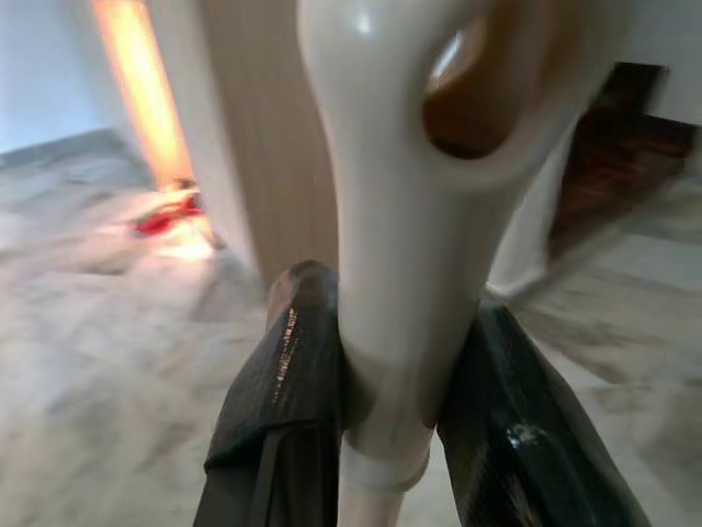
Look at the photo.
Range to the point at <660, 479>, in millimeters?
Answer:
807 mm
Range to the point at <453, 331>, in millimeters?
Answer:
66 mm
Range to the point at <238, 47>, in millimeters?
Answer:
863 mm
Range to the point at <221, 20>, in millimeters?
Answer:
829 mm
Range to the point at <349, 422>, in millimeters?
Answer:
76 mm
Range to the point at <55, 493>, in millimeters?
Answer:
838 mm
